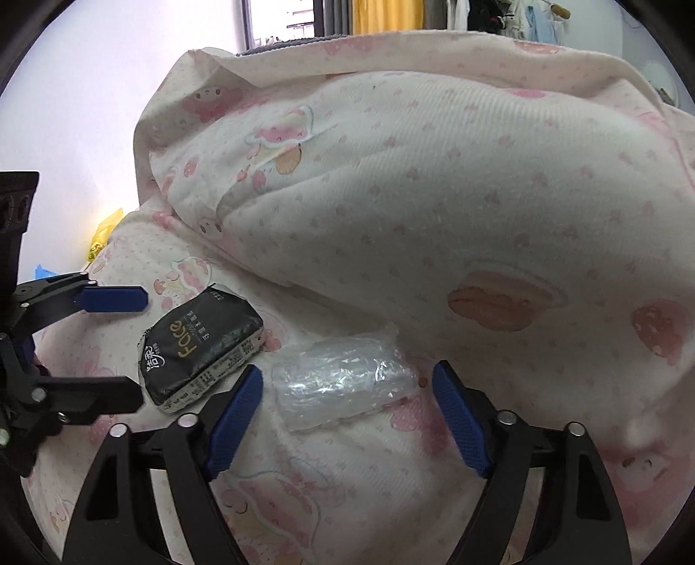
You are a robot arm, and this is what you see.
Q: the depth at the pack at 202,347?
A. 23.6 cm B. 11.3 cm C. 16.3 cm D. 7.9 cm
A: B
Q: Work out how far the spot at 376,315 is from the camera's viewpoint.
A. 6.6 cm B. 10.8 cm C. 17.5 cm D. 4.1 cm
A: B
Q: Depth estimate for the spot at 358,172, please.
A. 59.7 cm B. 15.3 cm C. 30.3 cm D. 7.8 cm
A: D
Q: ok so the spot at 339,158 and the spot at 354,432, which one is further away from the camera in this shot
A. the spot at 339,158 B. the spot at 354,432
A: B
